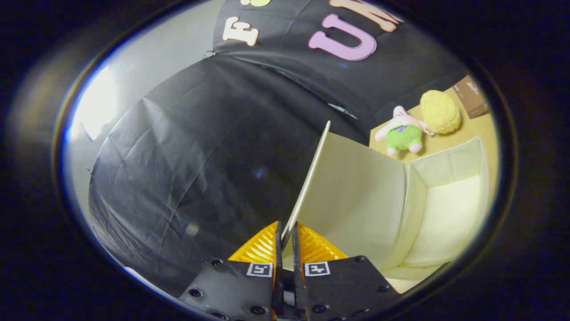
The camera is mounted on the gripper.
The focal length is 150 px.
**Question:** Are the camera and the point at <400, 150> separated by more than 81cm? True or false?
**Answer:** false

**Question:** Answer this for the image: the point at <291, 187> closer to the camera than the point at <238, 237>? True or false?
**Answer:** false

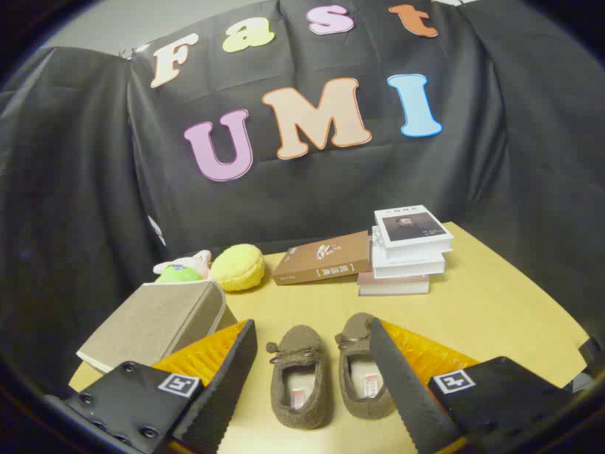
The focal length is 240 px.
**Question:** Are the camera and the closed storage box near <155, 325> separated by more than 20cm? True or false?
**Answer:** true

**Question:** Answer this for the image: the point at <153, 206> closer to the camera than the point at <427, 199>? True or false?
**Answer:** false

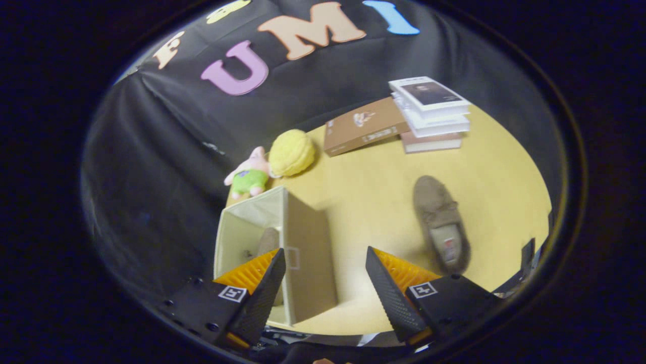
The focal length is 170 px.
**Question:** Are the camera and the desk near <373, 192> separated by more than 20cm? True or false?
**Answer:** true

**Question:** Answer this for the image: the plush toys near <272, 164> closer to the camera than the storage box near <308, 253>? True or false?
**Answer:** false

